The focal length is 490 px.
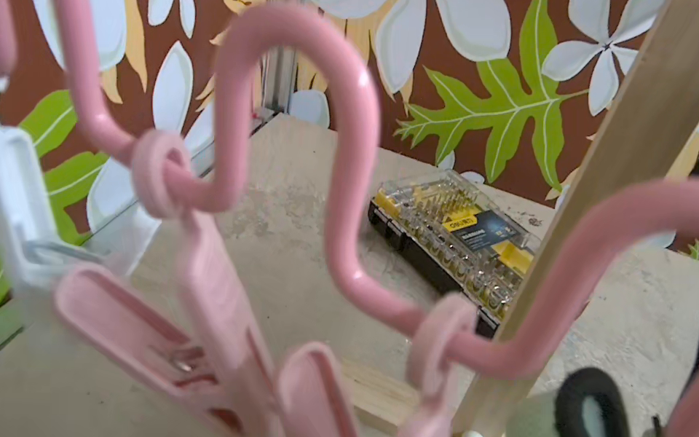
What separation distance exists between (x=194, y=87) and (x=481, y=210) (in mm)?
305

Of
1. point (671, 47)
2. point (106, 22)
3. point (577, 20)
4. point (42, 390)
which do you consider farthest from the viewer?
point (577, 20)

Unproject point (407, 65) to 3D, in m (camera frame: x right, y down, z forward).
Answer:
(0.079, -0.186, 0.641)

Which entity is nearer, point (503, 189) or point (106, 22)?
point (106, 22)

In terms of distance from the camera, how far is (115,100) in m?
0.401

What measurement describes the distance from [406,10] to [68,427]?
0.531m

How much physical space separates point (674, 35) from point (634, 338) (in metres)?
0.343

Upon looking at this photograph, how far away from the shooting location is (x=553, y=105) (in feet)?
1.982

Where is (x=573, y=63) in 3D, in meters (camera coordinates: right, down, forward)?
(0.273, -0.175, 0.574)

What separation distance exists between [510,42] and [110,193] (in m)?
0.462

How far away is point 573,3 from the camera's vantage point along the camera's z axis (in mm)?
546

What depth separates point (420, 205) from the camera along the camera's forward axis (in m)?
0.448

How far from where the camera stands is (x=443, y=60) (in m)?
0.623

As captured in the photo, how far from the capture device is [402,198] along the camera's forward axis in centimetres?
45.4

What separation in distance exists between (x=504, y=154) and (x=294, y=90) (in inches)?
11.89

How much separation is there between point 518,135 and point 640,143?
0.485m

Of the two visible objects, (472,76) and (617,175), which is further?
(472,76)

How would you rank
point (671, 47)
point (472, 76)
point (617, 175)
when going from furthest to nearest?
point (472, 76)
point (617, 175)
point (671, 47)

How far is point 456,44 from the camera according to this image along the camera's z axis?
0.608 meters

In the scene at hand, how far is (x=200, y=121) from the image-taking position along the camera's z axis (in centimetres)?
54.1

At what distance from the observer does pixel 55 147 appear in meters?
0.356

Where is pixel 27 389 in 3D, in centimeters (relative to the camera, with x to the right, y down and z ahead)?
(-17.4, 8.8, 28.3)
